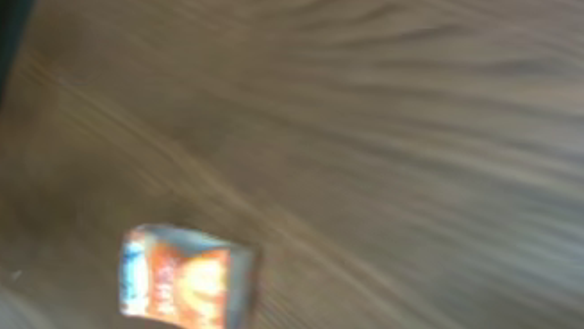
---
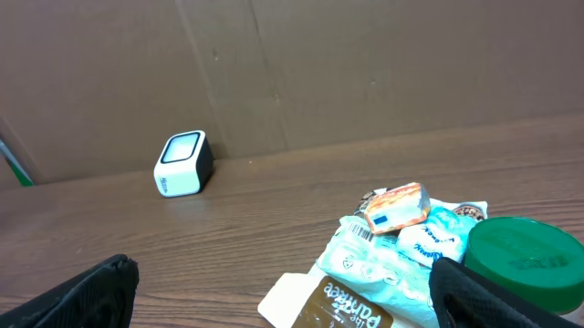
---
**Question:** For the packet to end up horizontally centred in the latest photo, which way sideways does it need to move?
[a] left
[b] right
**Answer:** [a]

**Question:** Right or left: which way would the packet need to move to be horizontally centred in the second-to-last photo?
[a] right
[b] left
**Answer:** [a]

